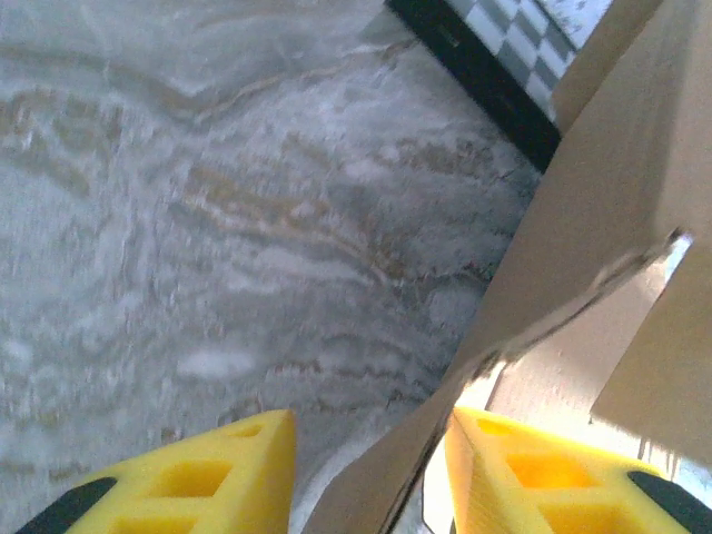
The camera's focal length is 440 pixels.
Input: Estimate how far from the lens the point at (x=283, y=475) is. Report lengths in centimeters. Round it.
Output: 8 cm
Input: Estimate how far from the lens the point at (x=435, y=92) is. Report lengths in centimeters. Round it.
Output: 37 cm
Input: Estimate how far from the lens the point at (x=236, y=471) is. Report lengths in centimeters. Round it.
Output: 7 cm
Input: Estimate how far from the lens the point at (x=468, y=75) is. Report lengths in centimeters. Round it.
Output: 39 cm
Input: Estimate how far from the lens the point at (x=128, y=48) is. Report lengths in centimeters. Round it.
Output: 22 cm
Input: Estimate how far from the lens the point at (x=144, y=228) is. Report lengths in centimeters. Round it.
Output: 19 cm
